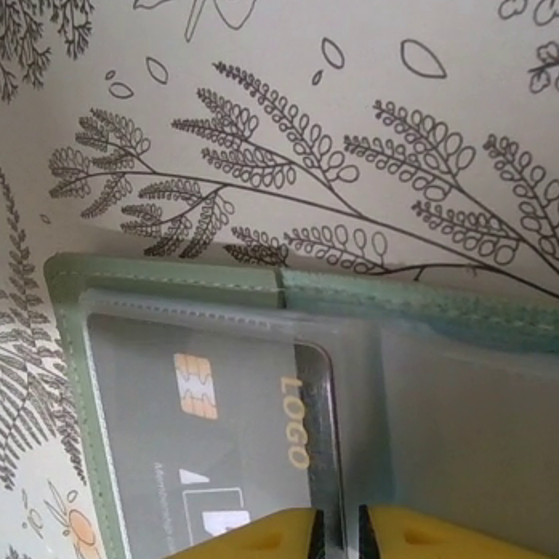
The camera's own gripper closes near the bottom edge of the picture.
Operator: how far ahead of the gripper tips is the dark credit card at 220,428 along its axis
Use a full sentence.
Robot: In the gripper's forward direction, the gap from the tips to the dark credit card at 220,428 measures 1.7 centimetres.
Operator: What's the planar correction from the current tool axis to the dark credit card at 220,428? Use a full sentence.
Robot: In the wrist camera view, aligning the jaws with the dark credit card at 220,428 takes a move of 2.0 centimetres left and 0.7 centimetres up.
